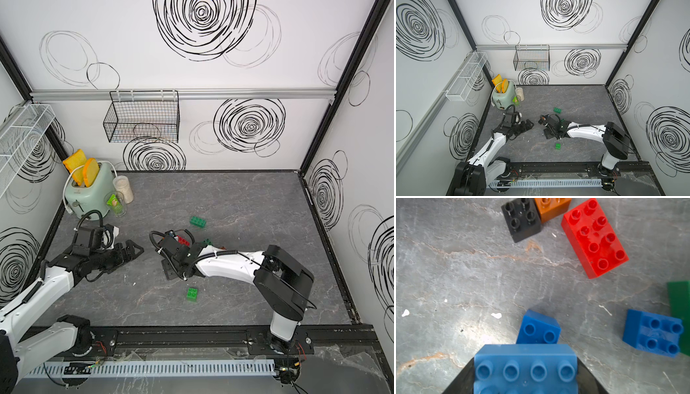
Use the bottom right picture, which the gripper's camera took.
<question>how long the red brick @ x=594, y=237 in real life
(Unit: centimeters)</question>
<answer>6.2 centimeters</answer>
